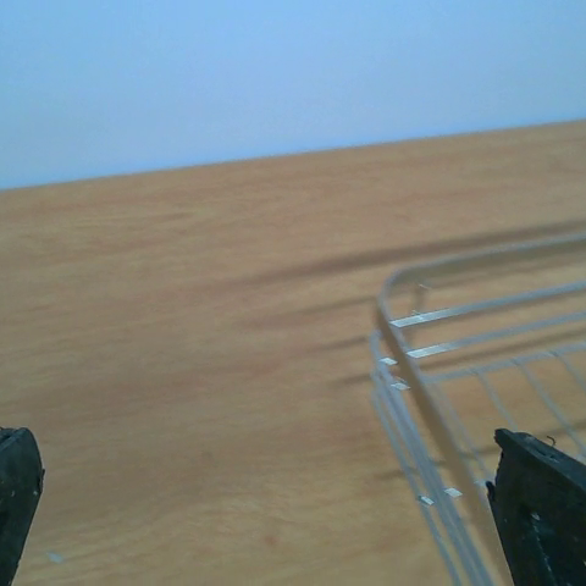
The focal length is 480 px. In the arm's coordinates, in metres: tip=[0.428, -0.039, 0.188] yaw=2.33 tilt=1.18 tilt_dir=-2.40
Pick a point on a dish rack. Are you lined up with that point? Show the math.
Dish rack: pixel (534, 342)
Spot straight below the gripper: below the image
Gap right in the image ~ 0.201 m
Gap up in the image ~ 0.161 m
Image right, in the arm's axes = (cos(yaw), sin(yaw)) = (cos(2.33), sin(2.33)) = (-0.688, 0.725)
Image up, in the arm's axes = (-sin(yaw), cos(yaw)) = (-0.725, -0.688)
Move = gap right * image right + gap up * image up = 0.201 * (-0.688, 0.725) + 0.161 * (-0.725, -0.688) = (-0.255, 0.035) m
Goal = tip + move = (0.428, -0.039) + (-0.255, 0.035) = (0.173, -0.004) m
Distance to move = sqrt((-0.255)**2 + 0.035**2) = 0.257 m
Lined up (within 0.02 m)? 0.257 >= 0.02, so no
